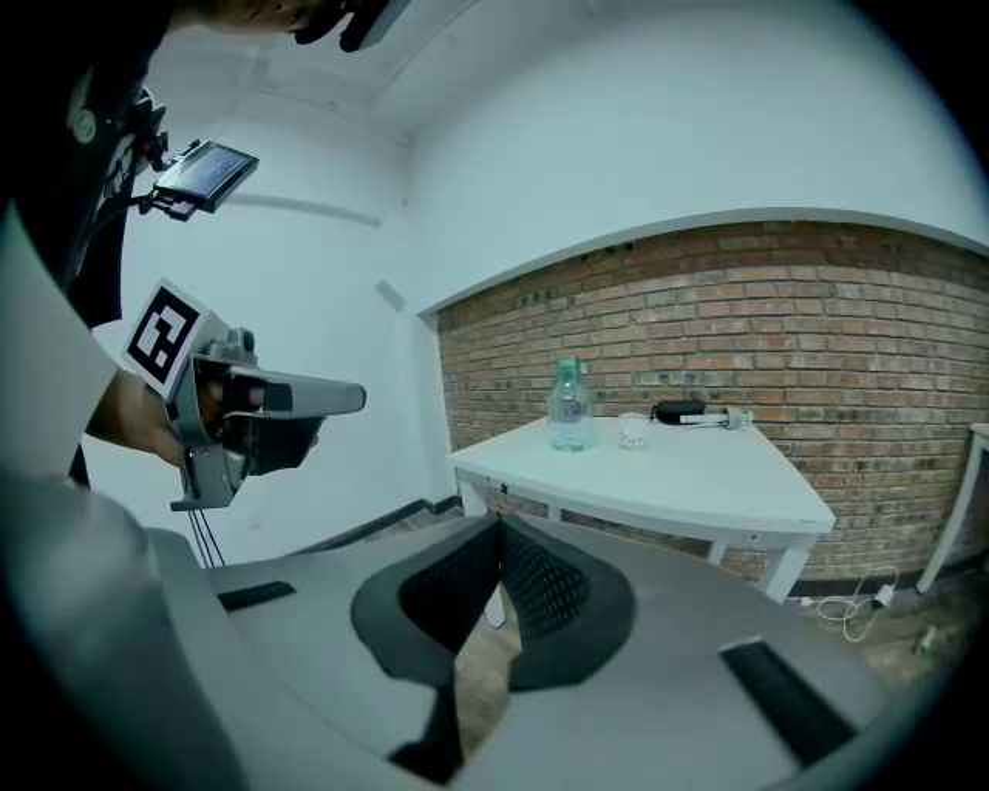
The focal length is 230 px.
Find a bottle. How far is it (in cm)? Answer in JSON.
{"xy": [572, 405], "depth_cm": 56.6}
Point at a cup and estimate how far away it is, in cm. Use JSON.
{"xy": [634, 427], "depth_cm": 49.2}
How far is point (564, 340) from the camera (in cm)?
99.5
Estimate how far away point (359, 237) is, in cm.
124.6
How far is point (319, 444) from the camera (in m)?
1.167
